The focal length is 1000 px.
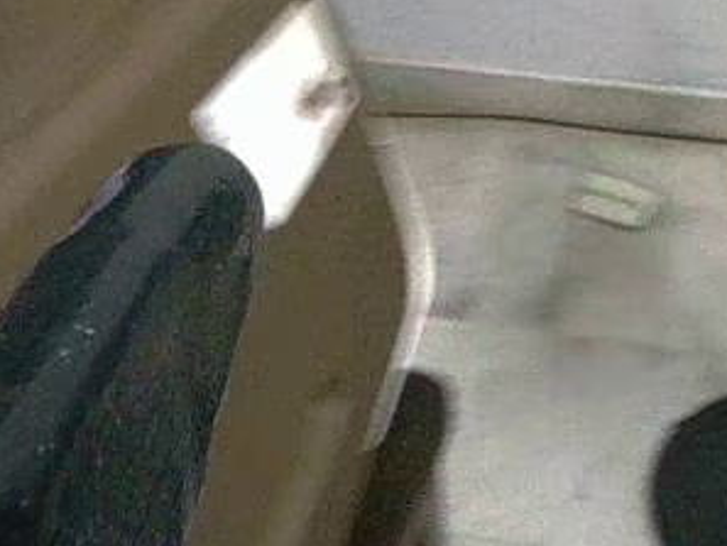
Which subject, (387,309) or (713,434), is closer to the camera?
(387,309)

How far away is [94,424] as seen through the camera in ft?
0.221

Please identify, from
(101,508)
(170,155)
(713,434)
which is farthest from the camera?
(713,434)

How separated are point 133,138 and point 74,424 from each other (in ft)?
0.710

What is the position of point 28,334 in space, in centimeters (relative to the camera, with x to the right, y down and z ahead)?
(-2.2, 0.4, 7.0)

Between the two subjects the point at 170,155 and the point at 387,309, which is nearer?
the point at 170,155

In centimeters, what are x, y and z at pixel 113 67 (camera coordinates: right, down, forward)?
(-7.0, -5.9, 29.0)

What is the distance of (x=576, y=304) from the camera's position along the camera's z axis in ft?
3.833

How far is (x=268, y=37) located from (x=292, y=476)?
14.7 centimetres

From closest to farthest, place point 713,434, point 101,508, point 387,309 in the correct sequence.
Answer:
point 101,508
point 387,309
point 713,434

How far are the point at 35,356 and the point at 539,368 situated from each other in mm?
1060

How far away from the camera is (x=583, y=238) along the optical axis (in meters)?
1.257

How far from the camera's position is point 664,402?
3.434 ft

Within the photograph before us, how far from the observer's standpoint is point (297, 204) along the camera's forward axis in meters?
0.349

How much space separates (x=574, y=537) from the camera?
3.102ft

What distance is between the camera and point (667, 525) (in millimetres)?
922

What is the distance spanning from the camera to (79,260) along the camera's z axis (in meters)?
0.077

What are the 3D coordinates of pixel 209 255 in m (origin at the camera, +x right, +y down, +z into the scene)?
(-0.013, -0.002, 0.089)

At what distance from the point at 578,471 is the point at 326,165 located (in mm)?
707

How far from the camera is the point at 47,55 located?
33.2 centimetres

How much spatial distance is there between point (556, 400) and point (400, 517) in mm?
600

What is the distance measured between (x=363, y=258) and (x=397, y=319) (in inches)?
1.54

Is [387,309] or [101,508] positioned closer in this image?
[101,508]
